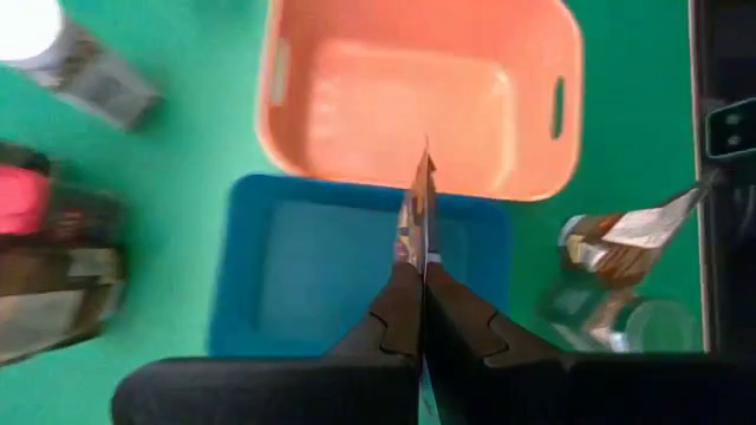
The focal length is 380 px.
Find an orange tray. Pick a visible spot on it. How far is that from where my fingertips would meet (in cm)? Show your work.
Where the fingertips would meet: at (416, 282), depth ≈ 11.0 cm
Orange tray: at (392, 72), depth ≈ 32.9 cm
Ahead = object depth − fingertip depth = 32.9 − 11.0 = 21.9 cm
Right of the fingertips ≈ 0.0 cm
Down from the fingertips ≈ -14.3 cm
Distance = √(ahead² + right² + down²) = √(21.9² + 0.0² + (-14.3)²) = 26.2 cm
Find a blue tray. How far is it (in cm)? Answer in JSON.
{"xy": [305, 266], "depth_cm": 31.1}
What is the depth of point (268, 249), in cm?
31.1
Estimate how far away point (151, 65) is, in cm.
31.4
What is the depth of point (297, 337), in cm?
30.5
